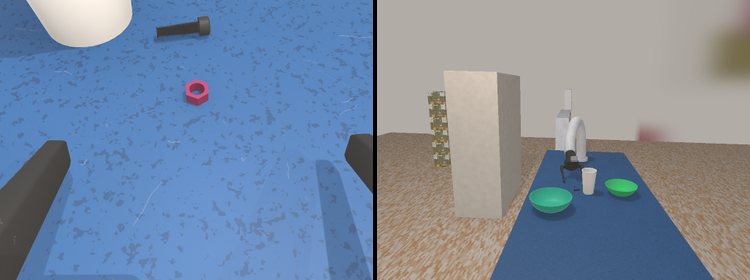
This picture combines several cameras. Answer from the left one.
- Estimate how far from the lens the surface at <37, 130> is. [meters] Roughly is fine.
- 0.13 meters
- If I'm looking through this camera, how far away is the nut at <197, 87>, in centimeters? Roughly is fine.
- 13 centimeters
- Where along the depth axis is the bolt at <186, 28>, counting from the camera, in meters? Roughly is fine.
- 0.15 meters
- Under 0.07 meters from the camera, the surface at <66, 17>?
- no
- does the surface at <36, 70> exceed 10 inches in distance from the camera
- no
